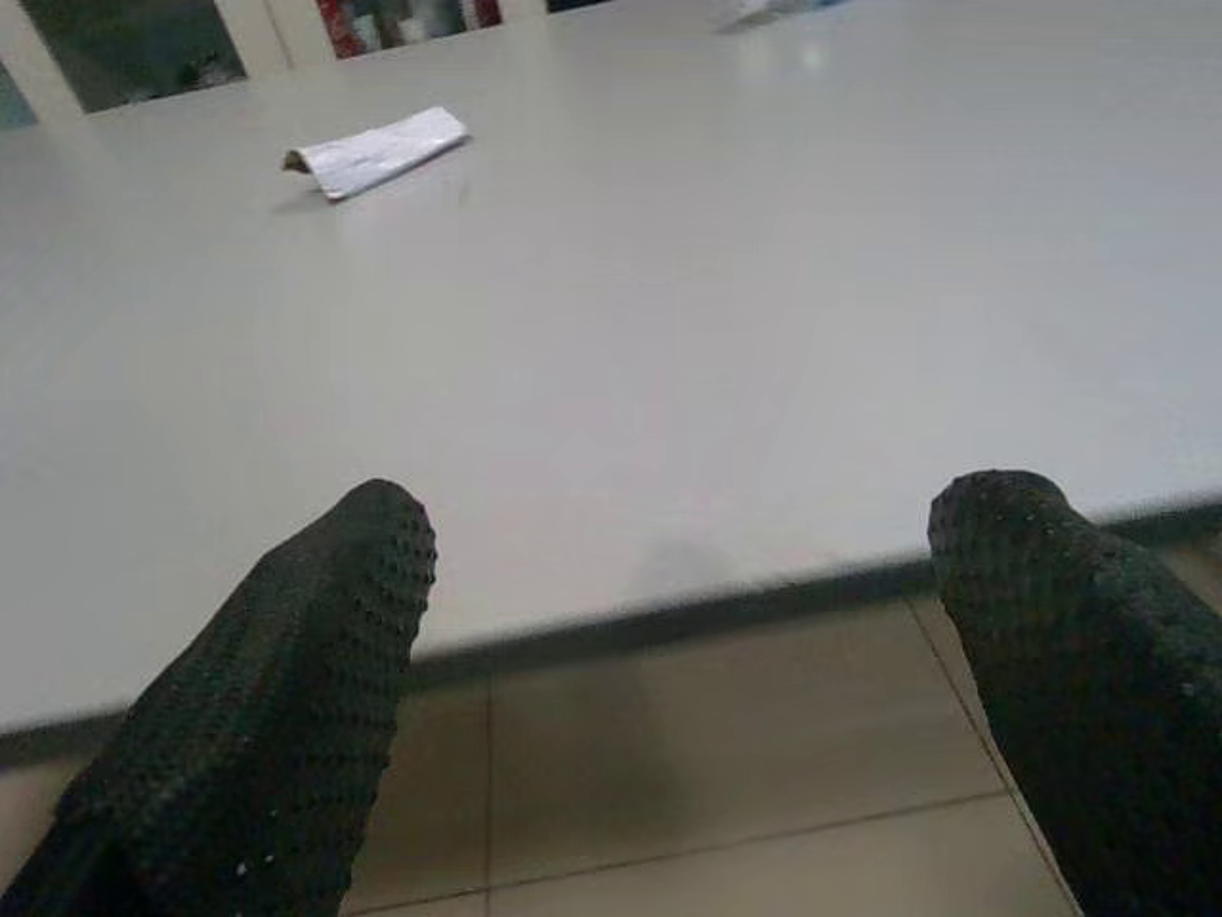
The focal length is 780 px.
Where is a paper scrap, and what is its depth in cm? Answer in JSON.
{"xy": [375, 153], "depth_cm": 43.2}
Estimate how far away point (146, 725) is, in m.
0.060
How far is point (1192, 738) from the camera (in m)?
0.061
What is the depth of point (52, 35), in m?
1.045
